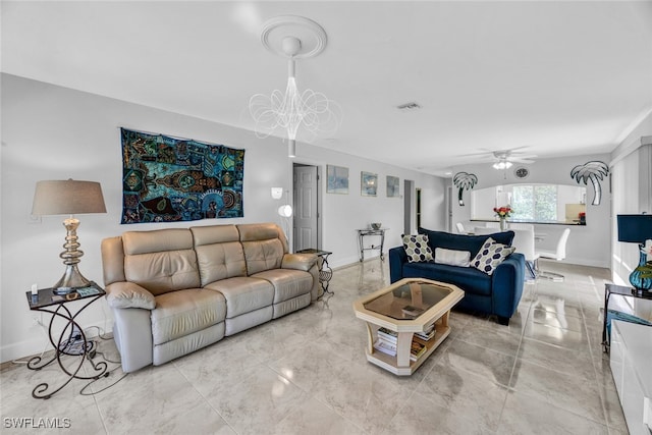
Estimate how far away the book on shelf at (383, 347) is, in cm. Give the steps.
Endpoints: (374, 343), (396, 354)
Physical span ≈ 20.4 cm
Apparent span = √((396 − 374)² + (354 − 343)²) = 25 px
Focal length ≈ 280 px
Distance from the camera = focal length × physical span / apparent span = 280 × 20.4 / 25 = 228.5 cm
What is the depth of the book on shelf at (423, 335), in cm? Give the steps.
Endpoints: (415, 336), (435, 330)
Physical span ≈ 18.3 cm
Apparent span = √((435 − 415)² + (336 − 330)²) = 21 px
Distance from the camera = focal length × physical span / apparent span = 280 × 18.3 / 21 = 244.0 cm
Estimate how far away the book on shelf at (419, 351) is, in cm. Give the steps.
Endpoints: (416, 340), (416, 361)
Physical span ≈ 16.4 cm
Apparent span = 361 − 340 = 21 px
Distance from the camera = focal length × physical span / apparent span = 280 × 16.4 / 21 = 218.7 cm
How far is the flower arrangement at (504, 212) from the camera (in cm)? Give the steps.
Endpoints: (493, 211), (513, 211)
Physical span ≈ 37.7 cm
Apparent span = 513 − 493 = 20 px
Distance from the camera = focal length × physical span / apparent span = 280 × 37.7 / 20 = 527.8 cm
